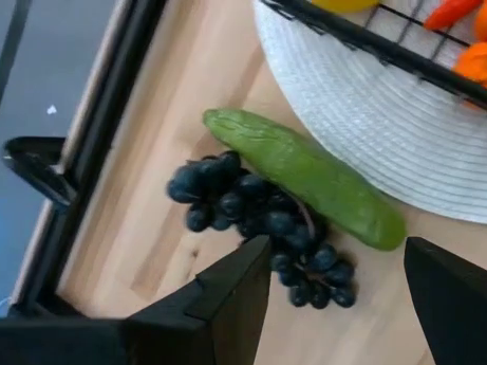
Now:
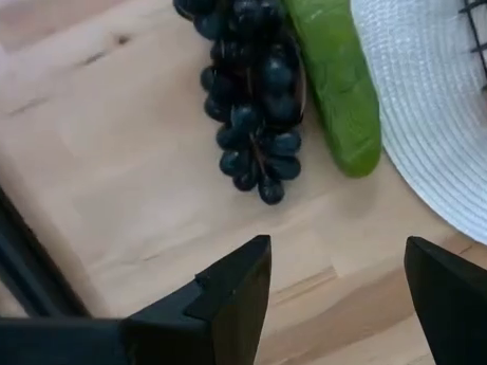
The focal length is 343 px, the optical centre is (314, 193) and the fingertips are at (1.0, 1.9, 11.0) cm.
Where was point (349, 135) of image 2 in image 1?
[361, 222]
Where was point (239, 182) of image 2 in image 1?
[316, 303]
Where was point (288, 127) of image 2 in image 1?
[316, 247]
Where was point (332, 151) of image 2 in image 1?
[361, 241]
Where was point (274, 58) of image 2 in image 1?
[272, 212]
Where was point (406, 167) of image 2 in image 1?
[440, 206]
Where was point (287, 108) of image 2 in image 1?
[304, 236]
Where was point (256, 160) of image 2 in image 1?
[315, 281]
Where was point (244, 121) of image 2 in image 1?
[285, 263]
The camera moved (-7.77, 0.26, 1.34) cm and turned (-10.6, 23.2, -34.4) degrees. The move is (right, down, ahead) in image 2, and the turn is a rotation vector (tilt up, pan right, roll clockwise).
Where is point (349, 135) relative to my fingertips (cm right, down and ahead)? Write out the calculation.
In image 1: (361, 222)
Lens distortion: small
With the camera's turn undone = (361, 222) rotated by (10.6, -23.2, 34.4) degrees = (221, 141)
Shift in x = 221 − 349 = -128 px
Pixels from centre = 221 − 314 = -93 px
Depth = (focal length × move right − pixels from centre × move ahead) ÷ shift = (343 × (-7.77) − (-93) × 1.34) ÷ (-128) = (-2665.11 − (-124.62)) ÷ (-128) = -2540.49 ÷ (-128) = 19.8 cm
Right of the camera = (x − centre x) × depth ÷ focal length = (349 − 314) × 19.8 ÷ 343 = 2.0 cm
Down from the camera = (y − centre y) × depth ÷ focal length = (135 − 193) × 19.8 ÷ 343 = -3.3 cm
Offset = (right, down, depth) − fingertips = (2.0, -3.3, 19.8) − (1.0, 1.9, 11.0) = (1.0, -5.2, 8.8) cm
Between the fingers? no
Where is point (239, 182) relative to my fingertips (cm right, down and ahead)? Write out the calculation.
In image 1: (316, 303)
Lens distortion: small
With the camera's turn undone = (316, 303) rotated by (10.6, -23.2, 34.4) degrees = (129, 185)
Shift in x = 129 − 239 = -110 px
Pixels from centre = 129 − 314 = -185 px
Depth = (focal length × move right − pixels from centre × move ahead) ÷ shift = (343 × (-7.77) − (-185) × 1.34) ÷ (-110) = (-2665.11 − (-247.9)) ÷ (-110) = -2417.21 ÷ (-110) = 22.0 cm
Right of the camera = (x − centre x) × depth ÷ focal length = (239 − 314) × 22.0 ÷ 343 = -4.8 cm
Down from the camera = (y − centre y) × depth ÷ focal length = (182 − 193) × 22.0 ÷ 343 = -0.7 cm
Offset = (right, down, depth) − fingertips = (-4.8, -0.7, 22.0) − (1.0, 1.9, 11.0) = (-5.8, -2.6, 11.0) cm
Between the fingers? no
